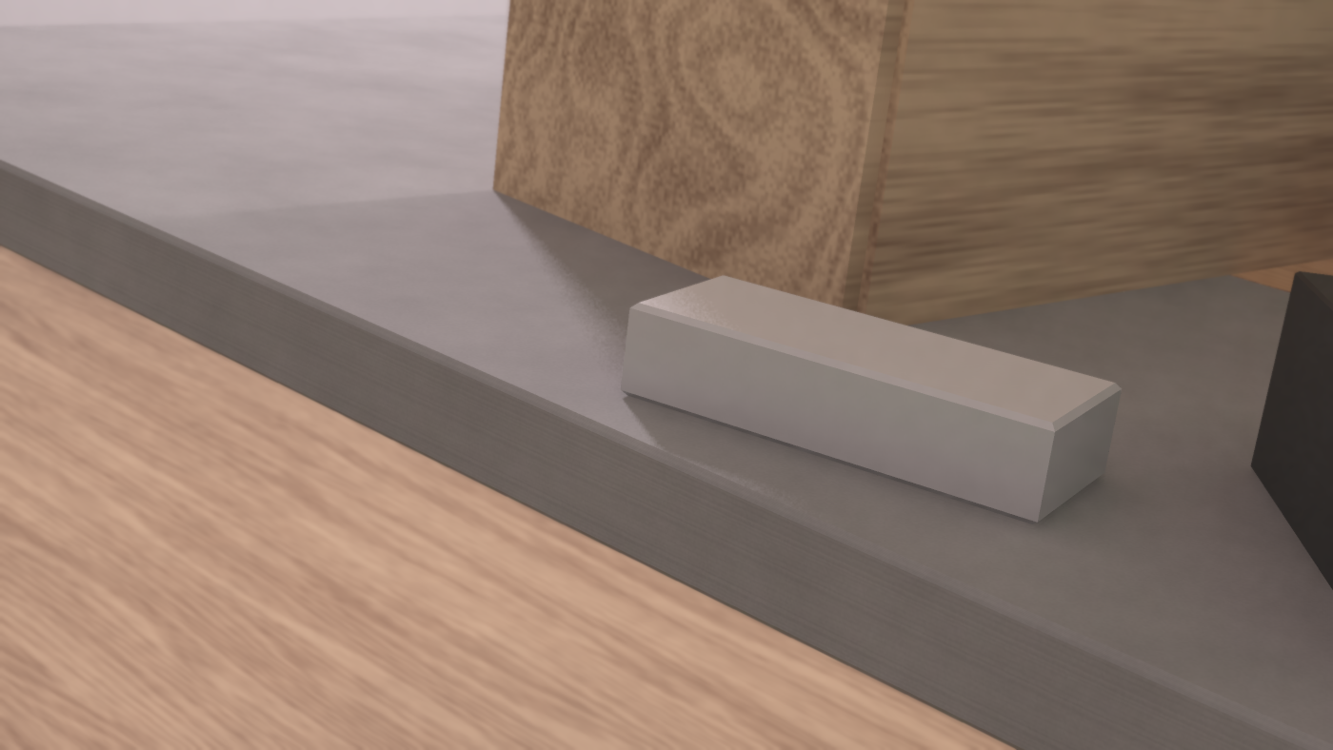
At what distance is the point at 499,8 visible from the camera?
3.844 meters

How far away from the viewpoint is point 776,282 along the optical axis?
0.564 m

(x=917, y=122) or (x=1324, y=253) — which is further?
(x=1324, y=253)

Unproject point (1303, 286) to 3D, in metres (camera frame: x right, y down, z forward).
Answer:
(0.152, -0.021, 0.449)

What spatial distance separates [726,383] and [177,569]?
183.9cm

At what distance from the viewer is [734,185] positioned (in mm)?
573

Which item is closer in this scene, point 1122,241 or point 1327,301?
point 1327,301

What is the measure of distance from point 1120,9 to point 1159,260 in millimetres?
98

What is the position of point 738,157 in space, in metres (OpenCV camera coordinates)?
(0.022, -0.066, 0.570)

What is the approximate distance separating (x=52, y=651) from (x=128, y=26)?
4.001 feet

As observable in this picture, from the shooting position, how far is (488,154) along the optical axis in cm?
72.2

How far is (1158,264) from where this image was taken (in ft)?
2.104

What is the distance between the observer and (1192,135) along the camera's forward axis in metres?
0.630

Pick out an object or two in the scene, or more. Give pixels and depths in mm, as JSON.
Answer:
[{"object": "block", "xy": [873, 394], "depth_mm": 433}]

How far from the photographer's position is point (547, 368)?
484 millimetres

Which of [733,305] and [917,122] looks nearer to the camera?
[733,305]

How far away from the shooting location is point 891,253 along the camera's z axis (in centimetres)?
54.7

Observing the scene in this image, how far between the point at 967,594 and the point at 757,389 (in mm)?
88
